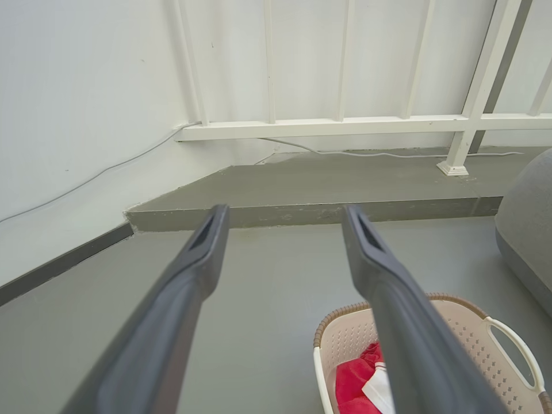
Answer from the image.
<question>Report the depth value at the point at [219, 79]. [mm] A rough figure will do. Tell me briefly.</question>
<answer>Approximately 810 mm.</answer>
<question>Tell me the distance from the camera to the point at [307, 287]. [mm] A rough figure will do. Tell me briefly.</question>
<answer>Depth: 657 mm.</answer>
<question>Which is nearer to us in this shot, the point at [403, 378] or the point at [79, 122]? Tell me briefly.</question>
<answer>It's the point at [403, 378].</answer>
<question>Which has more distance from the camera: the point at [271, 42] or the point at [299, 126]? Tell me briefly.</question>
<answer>Probably the point at [299, 126].</answer>
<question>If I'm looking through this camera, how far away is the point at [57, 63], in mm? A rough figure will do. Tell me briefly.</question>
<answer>The camera is 529 mm from the point at [57, 63].</answer>
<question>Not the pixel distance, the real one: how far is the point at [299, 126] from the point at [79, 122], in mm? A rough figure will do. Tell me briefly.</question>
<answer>That's roughly 535 mm.</answer>
